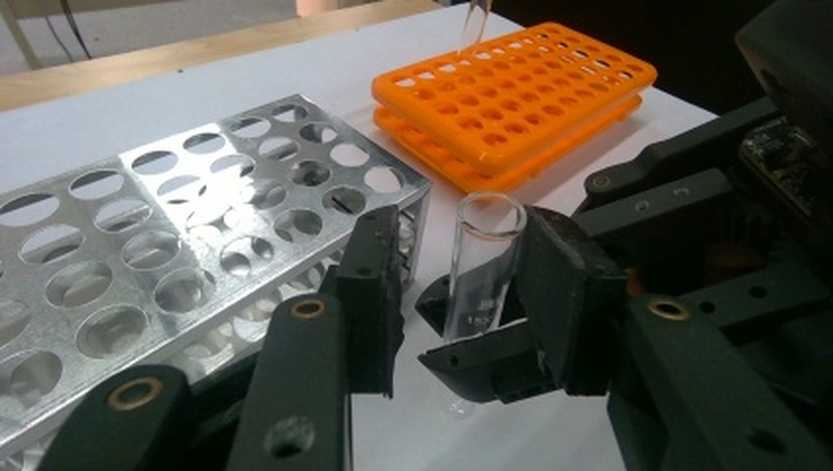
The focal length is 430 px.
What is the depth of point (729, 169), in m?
0.117
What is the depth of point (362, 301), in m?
0.079
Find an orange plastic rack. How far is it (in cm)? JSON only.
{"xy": [490, 108], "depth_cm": 30.1}
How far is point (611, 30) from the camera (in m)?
0.987
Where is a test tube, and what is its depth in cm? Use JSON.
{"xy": [490, 210], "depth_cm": 9.8}
